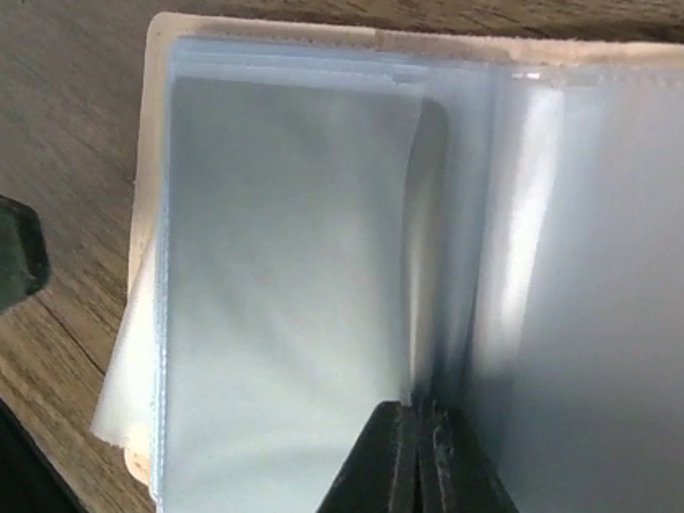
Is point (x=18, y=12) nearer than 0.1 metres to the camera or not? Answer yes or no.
no

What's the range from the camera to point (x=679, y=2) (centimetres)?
approx. 7.1 centimetres

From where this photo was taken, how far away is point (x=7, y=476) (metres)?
approx. 0.229 metres

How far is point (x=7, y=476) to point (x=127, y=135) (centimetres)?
approx. 14.1 centimetres

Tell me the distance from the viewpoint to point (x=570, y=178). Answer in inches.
approx. 3.0 inches

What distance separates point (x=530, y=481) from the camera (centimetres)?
approx. 8.5 centimetres

